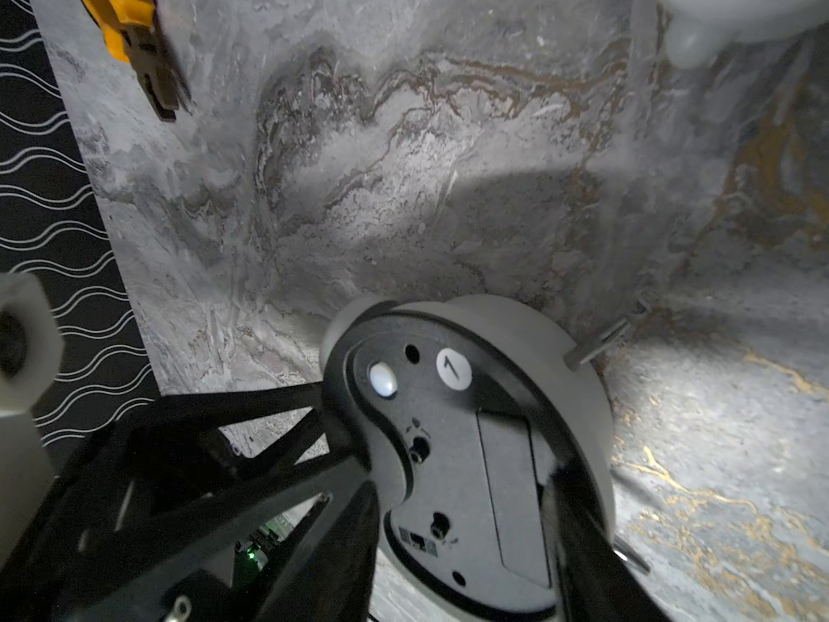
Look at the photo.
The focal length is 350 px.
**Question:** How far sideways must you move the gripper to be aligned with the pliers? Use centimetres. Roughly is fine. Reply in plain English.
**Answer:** About 21 centimetres to the left.

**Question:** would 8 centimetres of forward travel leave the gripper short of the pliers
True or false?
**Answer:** true

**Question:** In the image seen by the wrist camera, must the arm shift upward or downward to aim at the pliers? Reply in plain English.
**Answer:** Shift up.

